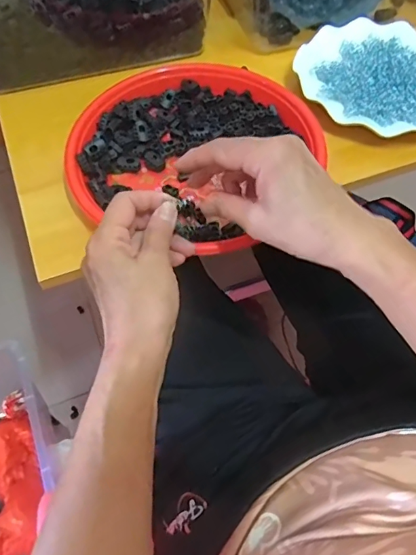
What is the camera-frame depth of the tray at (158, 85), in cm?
45.8
